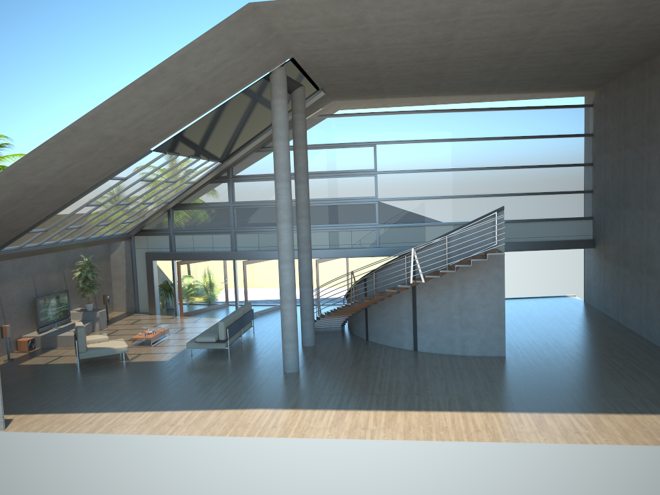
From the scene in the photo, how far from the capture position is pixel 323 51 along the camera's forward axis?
40.1 feet

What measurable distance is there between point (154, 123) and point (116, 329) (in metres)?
9.16

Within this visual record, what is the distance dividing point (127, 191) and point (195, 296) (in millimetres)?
6257

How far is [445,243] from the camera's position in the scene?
12.6m

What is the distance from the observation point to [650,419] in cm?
981

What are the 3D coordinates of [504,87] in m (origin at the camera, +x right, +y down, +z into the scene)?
(5.34, -4.87, 17.44)

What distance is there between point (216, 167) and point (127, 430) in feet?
32.5

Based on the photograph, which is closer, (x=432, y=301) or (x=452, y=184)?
(x=432, y=301)

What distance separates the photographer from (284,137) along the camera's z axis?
41.9 ft

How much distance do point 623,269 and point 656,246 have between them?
7.73 ft

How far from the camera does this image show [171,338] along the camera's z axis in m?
17.0

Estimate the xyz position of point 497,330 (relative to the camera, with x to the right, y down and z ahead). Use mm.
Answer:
(4054, 2015, 13799)

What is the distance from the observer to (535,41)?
12.1 meters

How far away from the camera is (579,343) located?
14716 mm

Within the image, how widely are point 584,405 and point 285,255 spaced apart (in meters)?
6.78

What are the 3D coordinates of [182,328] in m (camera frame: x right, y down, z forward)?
(-4.74, 2.59, 18.33)

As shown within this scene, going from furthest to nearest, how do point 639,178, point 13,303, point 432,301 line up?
1. point 13,303
2. point 639,178
3. point 432,301

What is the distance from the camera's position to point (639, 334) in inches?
606

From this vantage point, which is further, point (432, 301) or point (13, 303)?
point (13, 303)

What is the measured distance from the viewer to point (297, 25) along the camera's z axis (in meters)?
10.3

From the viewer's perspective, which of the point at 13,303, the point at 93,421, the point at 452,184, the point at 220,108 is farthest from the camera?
the point at 452,184

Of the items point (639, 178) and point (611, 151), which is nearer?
point (639, 178)

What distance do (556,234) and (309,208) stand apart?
9.07 m
